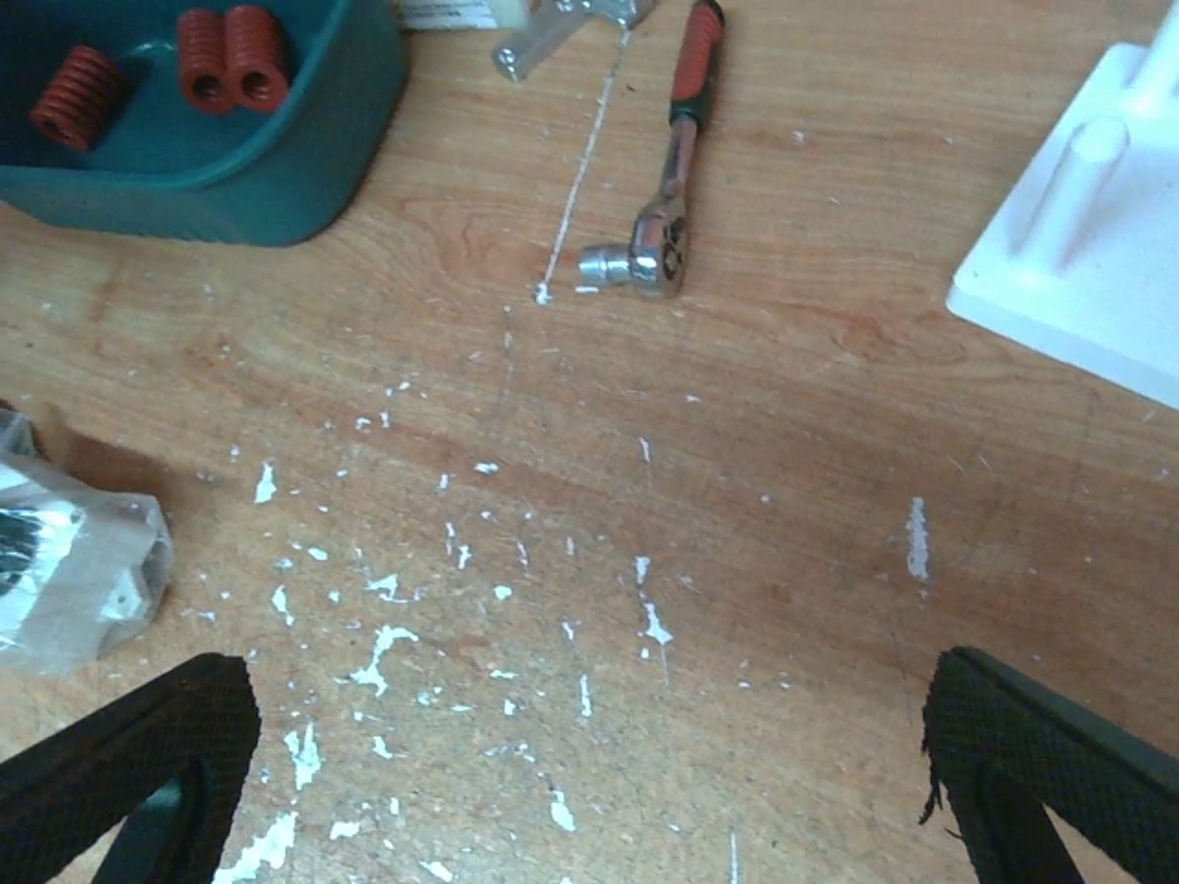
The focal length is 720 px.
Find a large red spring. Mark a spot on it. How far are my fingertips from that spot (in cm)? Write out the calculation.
Where the fingertips would meet: at (590, 685), depth ≈ 9.6 cm
Large red spring: at (70, 111), depth ≈ 40.2 cm
Forward = object depth − fingertip depth = 40.2 − 9.6 = 30.6 cm
Right of the fingertips ≈ -29.3 cm
Down from the fingertips ≈ -21.9 cm
Straight-line distance = √(forward² + right² + down²) = √(30.6² + (-29.3)² + (-21.9)²) = 47.7 cm
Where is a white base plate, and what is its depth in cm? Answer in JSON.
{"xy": [1102, 314], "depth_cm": 22.6}
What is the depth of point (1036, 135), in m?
0.271
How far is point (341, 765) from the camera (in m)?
0.249
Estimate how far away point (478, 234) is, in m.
0.324
